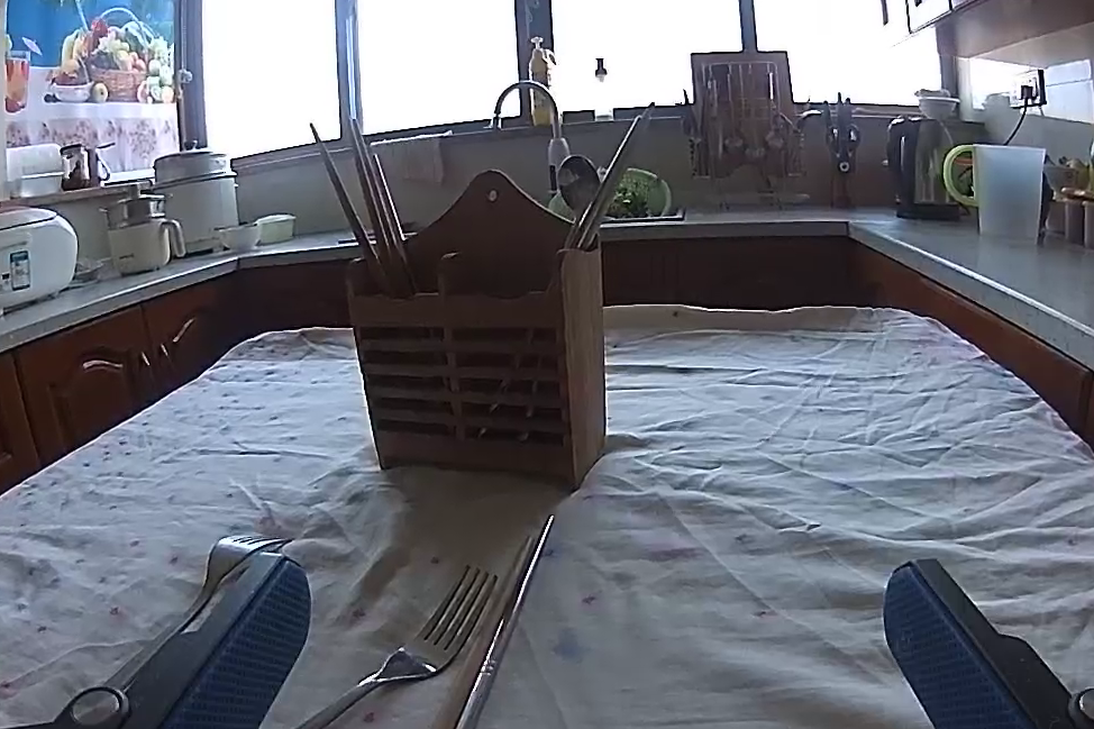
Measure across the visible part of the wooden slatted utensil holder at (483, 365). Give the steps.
Actual size ≈ 19.0 cm
Opposite edges: (471, 179), (475, 470)
Apparent size = √((475 − 471)² + (470 − 179)²) = 291 px
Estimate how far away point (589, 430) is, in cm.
42.3
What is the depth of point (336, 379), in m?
0.647
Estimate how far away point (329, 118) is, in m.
2.176
